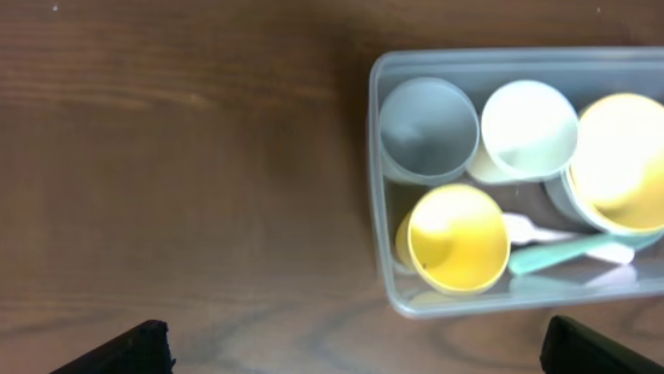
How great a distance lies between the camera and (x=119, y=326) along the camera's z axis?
1.096 feet

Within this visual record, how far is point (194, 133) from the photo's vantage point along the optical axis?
36.6 cm

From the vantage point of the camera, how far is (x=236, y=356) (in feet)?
1.104

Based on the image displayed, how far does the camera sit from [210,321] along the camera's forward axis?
340 millimetres

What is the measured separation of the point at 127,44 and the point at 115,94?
0.164 ft

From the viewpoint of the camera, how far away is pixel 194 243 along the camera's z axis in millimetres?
350

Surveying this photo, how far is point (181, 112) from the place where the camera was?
1.206 feet

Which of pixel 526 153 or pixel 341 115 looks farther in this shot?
pixel 341 115

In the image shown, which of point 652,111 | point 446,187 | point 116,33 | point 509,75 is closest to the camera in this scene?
point 446,187

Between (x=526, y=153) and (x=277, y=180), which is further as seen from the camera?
(x=277, y=180)

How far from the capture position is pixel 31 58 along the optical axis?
366 mm

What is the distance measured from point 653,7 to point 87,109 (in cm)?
59.7

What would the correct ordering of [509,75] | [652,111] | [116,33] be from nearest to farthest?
[509,75] → [652,111] → [116,33]

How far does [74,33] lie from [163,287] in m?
0.248

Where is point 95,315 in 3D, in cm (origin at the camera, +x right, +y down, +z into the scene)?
(-20.0, 10.9, 33.4)

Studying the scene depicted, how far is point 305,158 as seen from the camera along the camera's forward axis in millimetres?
369

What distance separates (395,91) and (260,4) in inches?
7.32

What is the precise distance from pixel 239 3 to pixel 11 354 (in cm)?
36.5

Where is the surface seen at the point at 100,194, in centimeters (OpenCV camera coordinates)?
(-20.3, 0.7, 35.1)

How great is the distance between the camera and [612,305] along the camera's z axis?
366mm

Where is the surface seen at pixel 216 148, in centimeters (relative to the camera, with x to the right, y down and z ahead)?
(-10.6, -3.5, 36.5)

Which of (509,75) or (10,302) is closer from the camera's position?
(509,75)

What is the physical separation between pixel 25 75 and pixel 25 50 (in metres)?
0.024
